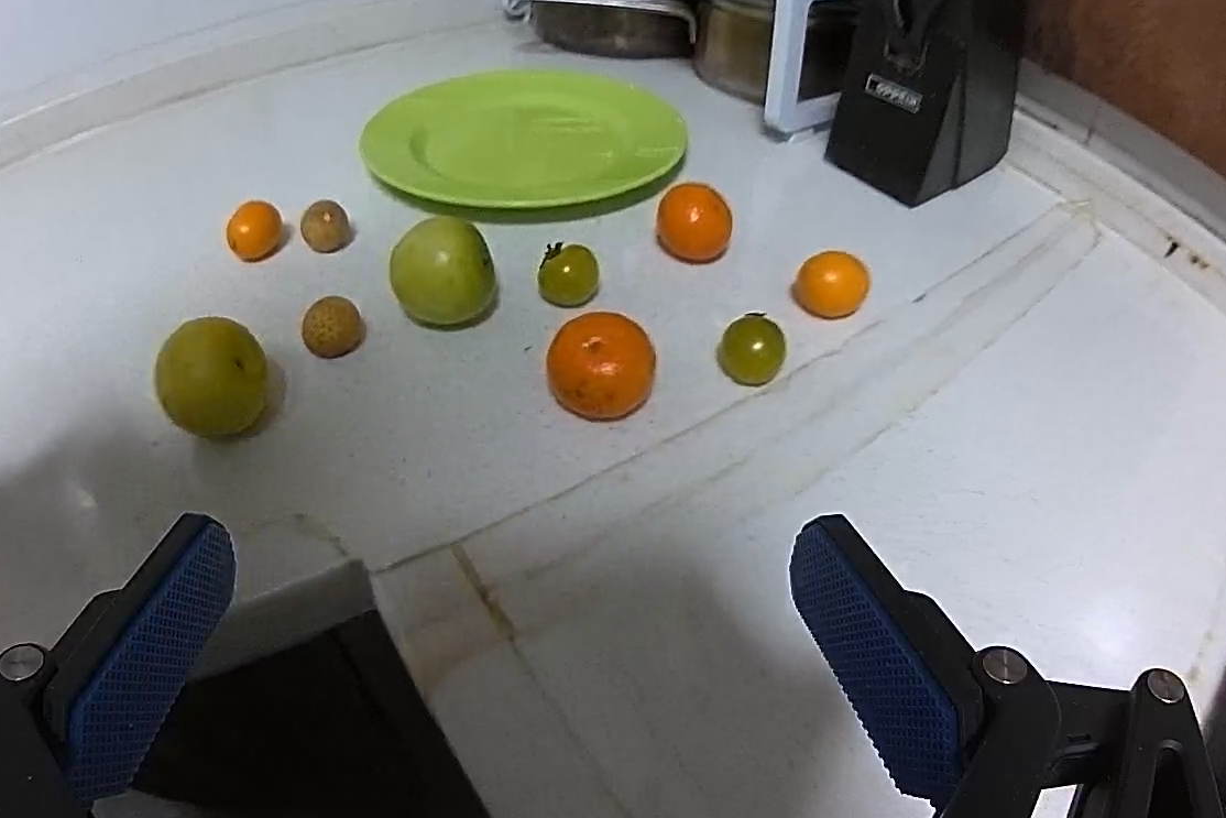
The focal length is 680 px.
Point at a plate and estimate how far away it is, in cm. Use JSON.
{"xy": [493, 137], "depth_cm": 46.9}
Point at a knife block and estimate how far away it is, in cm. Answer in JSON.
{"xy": [921, 122], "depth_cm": 36.6}
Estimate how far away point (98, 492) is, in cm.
24.1
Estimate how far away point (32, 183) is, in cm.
49.0
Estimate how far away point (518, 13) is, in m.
0.723
